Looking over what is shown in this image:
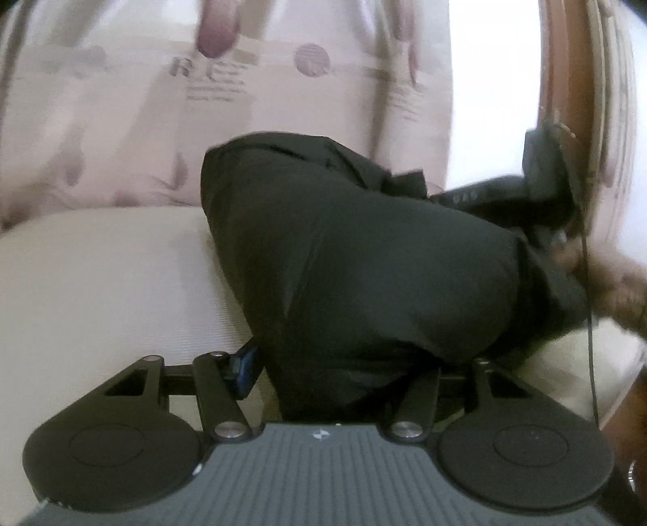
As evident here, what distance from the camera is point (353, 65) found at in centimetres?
49.2

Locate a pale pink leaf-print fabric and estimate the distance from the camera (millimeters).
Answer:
[121,134], 440 millimeters

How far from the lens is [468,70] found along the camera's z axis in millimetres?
542

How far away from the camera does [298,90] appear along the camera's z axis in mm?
493

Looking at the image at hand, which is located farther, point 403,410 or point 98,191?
point 98,191

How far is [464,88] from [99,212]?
0.839 meters

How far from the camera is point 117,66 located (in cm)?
36.5

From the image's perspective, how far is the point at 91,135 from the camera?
0.415m

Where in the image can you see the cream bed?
(101, 283)

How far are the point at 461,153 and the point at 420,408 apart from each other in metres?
0.752

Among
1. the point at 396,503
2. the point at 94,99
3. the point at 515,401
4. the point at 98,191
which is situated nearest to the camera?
the point at 396,503

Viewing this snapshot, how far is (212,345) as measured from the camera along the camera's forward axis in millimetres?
245

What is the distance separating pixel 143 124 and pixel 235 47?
0.720 feet

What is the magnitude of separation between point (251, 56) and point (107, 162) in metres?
0.337

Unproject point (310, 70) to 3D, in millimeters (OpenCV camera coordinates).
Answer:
(-17, -377, 477)

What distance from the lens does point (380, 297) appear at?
0.312 ft

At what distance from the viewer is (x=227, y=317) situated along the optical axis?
28.1 centimetres

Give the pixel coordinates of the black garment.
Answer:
(364, 263)

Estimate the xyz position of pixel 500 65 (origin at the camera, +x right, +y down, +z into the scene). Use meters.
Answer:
(0.476, -0.543, 0.549)

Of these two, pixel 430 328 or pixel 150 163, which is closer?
pixel 430 328
